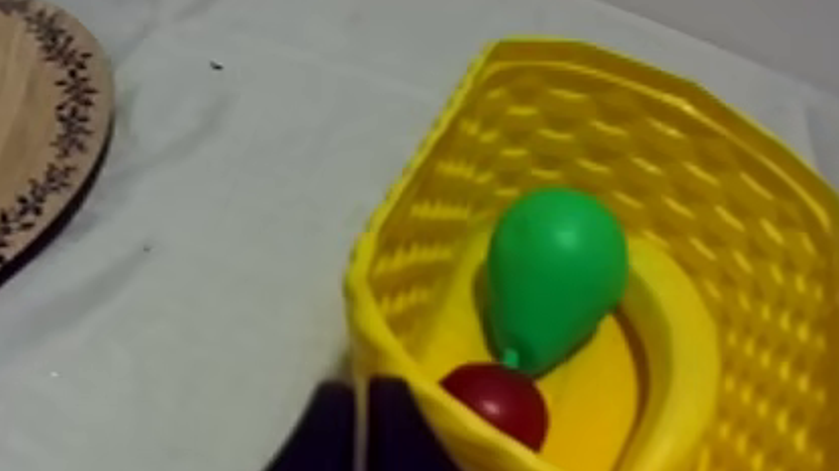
Would a person facing the camera need to reach to their left to get the yellow basket located at x=571, y=118?
Answer:
Yes
Should the camera swing right or left to carry the yellow basket located at x=571, y=118 away from the centre of the view?
Answer:
Left
Would the horizontal pixel coordinate of the centre be larger than that of the green fruit located at x=556, y=249?
Answer:
No
